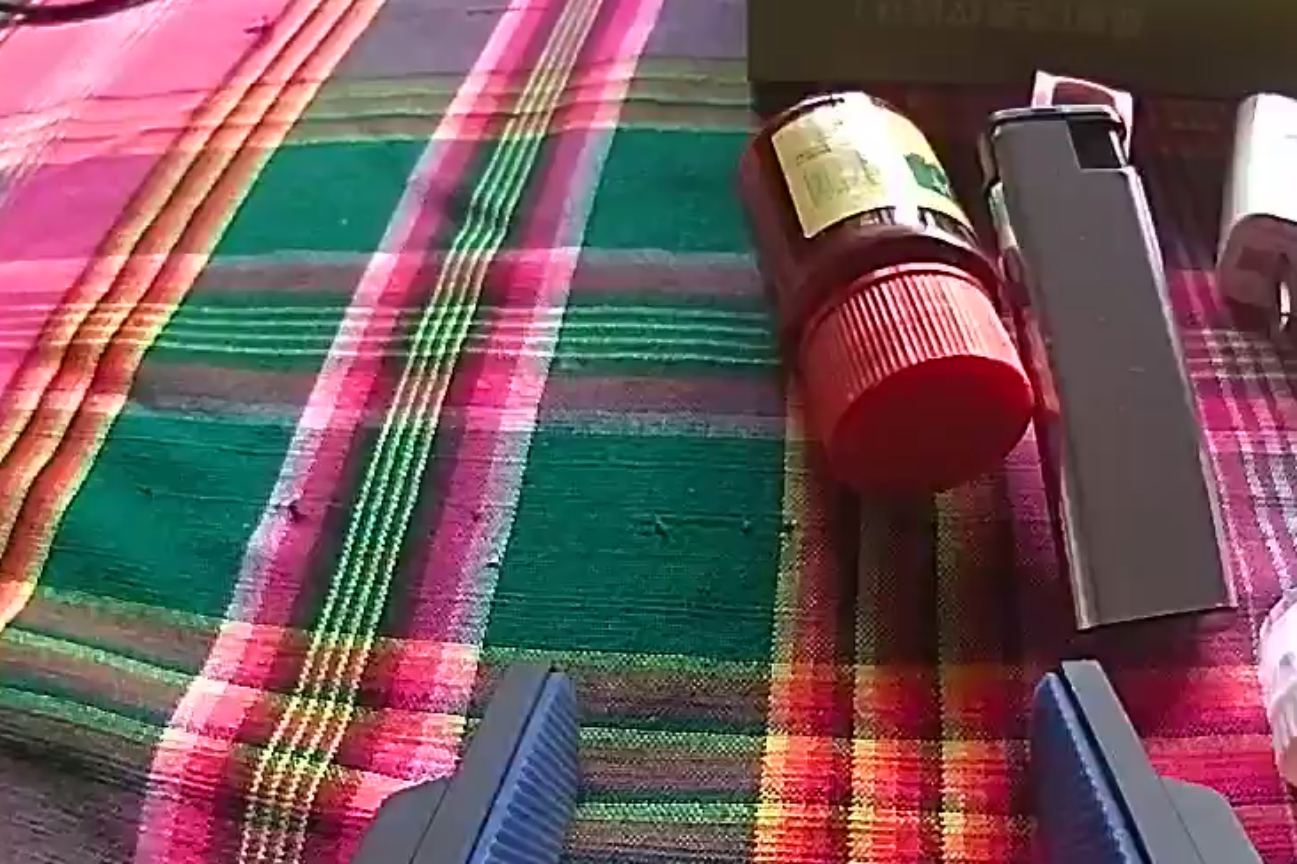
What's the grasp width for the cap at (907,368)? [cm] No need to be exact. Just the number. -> 3
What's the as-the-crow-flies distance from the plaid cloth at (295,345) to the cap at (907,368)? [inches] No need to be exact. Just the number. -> 4
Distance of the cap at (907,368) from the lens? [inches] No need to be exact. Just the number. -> 5
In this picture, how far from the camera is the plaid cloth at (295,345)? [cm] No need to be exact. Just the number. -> 17
